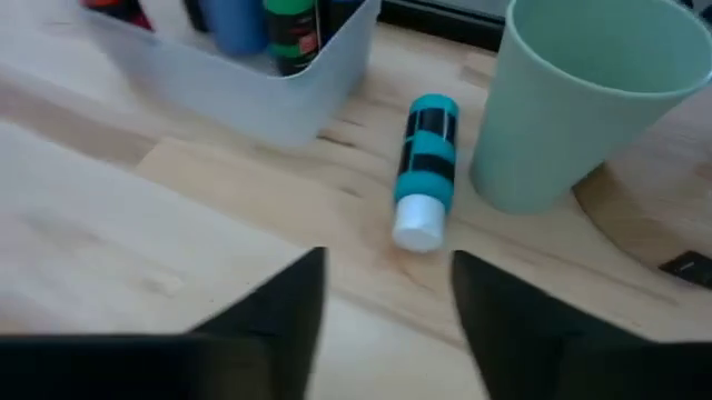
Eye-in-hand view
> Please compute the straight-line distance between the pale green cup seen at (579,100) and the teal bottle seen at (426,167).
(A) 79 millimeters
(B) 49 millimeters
A
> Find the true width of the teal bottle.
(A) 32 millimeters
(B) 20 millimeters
A
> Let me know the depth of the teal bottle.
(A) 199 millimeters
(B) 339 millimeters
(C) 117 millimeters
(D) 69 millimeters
A
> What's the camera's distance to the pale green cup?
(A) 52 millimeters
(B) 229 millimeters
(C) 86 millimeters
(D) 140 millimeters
D
